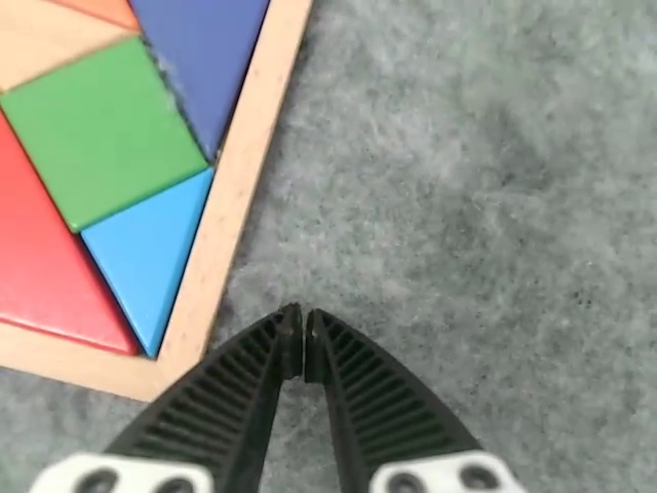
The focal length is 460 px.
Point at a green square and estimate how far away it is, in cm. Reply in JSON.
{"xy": [106, 138], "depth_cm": 11.5}
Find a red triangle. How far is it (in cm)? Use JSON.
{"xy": [53, 290], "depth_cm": 11.3}
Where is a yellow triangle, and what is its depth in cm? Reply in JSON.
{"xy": [44, 35], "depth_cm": 11.4}
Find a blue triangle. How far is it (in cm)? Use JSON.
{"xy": [140, 245], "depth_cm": 11.7}
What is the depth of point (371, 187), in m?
0.135
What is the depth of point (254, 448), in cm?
9.0
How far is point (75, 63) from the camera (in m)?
0.115
